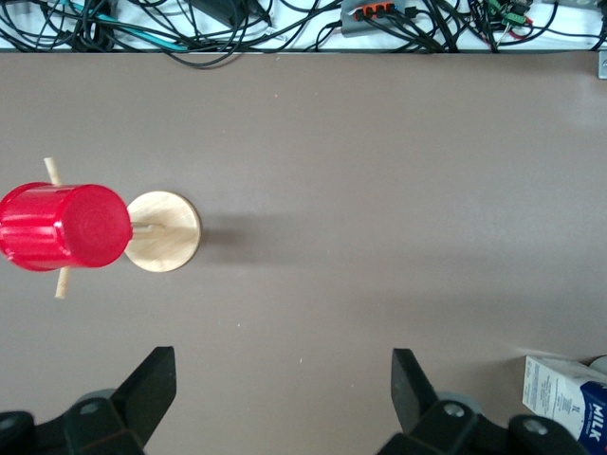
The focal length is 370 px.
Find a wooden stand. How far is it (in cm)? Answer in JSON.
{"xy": [163, 232], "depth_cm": 55.9}
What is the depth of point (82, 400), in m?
0.10
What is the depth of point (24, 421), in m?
0.10
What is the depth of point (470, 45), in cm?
55.5
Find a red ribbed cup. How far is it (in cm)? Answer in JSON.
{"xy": [62, 228], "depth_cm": 26.0}
